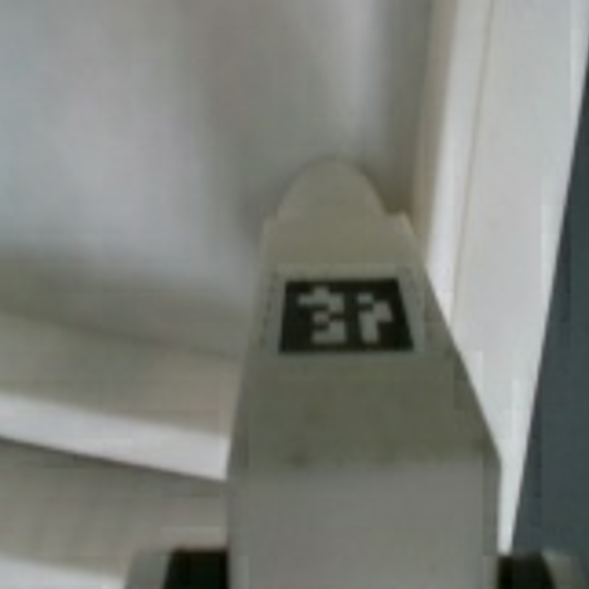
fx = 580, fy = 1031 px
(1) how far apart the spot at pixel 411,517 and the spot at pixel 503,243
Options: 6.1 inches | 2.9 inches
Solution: 2.9 inches
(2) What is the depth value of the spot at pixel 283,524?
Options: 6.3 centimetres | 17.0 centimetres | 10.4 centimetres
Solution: 6.3 centimetres
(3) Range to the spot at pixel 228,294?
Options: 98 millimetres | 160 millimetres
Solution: 160 millimetres
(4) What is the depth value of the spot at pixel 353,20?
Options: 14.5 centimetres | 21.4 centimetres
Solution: 14.5 centimetres
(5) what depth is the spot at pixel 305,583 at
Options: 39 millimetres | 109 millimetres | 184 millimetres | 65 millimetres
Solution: 65 millimetres
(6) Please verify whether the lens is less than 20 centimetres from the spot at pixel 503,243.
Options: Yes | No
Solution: Yes
